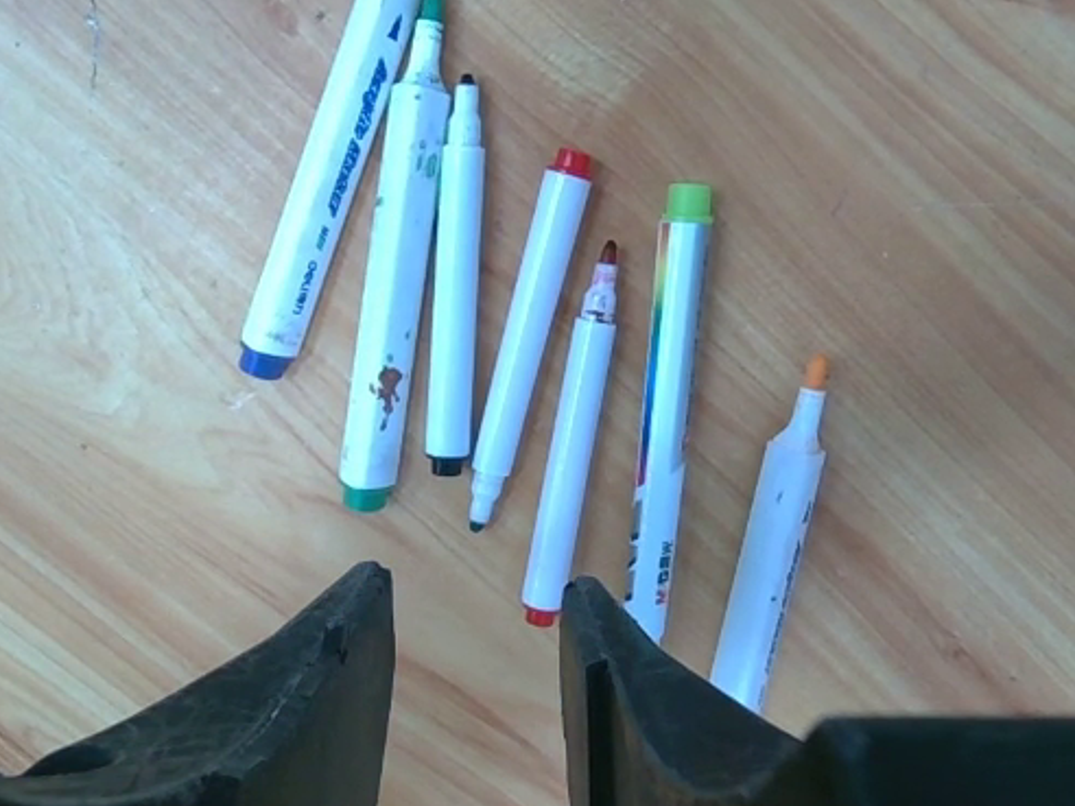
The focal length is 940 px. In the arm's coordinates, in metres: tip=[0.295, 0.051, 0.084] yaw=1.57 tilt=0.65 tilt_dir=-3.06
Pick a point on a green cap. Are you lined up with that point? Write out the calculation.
Green cap: pixel (691, 195)
Spot straight below the gripper: (507, 494)
Offset right in the image ≈ 0.038 m
Offset up in the image ≈ 0.064 m
Image right, in the arm's axes = (cos(yaw), sin(yaw)) = (cos(1.57), sin(1.57)) = (0.001, 1.000)
Image up, in the arm's axes = (-sin(yaw), cos(yaw)) = (-1.000, 0.001)
Move = offset right × image right + offset up × image up = 0.038 × (0.001, 1.000) + 0.064 × (-1.000, 0.001) = (-0.064, 0.038) m
Target = tip + move = (0.295, 0.051) + (-0.064, 0.038) = (0.231, 0.089) m
Distance to move = √((-0.064)² + 0.038²) = 0.074 m
Lined up (within 0.02 m)? 0.074 ≥ 0.02, so no
